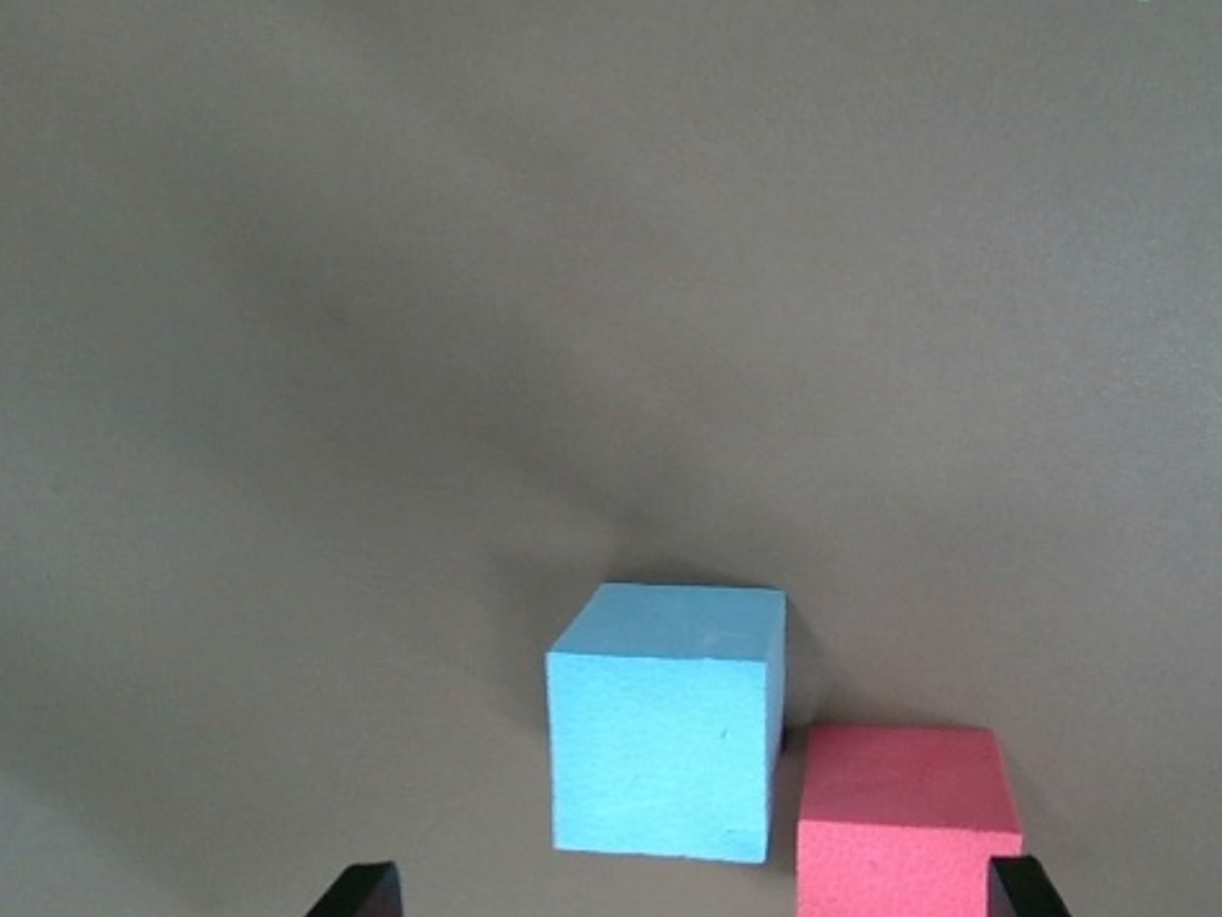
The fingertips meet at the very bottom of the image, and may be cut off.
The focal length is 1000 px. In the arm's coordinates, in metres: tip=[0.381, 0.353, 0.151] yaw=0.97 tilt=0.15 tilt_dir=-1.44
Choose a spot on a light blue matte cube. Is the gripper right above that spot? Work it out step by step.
Light blue matte cube: at (666, 671)
Going straight down, the gripper lands at: (753, 681)
Gap right in the image ≈ -0.021 m
Gap up in the image ≈ 0.003 m
Image right, in the arm's axes = (cos(yaw), sin(yaw)) = (cos(0.97), sin(0.97)) = (0.565, 0.825)
Image up, in the arm's axes = (-sin(yaw), cos(yaw)) = (-0.825, 0.565)
Move = gap right × image right + gap up × image up = -0.021 × (0.565, 0.825) + 0.003 × (-0.825, 0.565) = (-0.014, -0.016) m
Goal = tip + move = (0.381, 0.353) + (-0.014, -0.016) = (0.367, 0.337) m
Distance to move = √((-0.014)² + (-0.016)²) = 0.021 m
Lined up (within 0.02 m)? 0.021 ≥ 0.02, so no
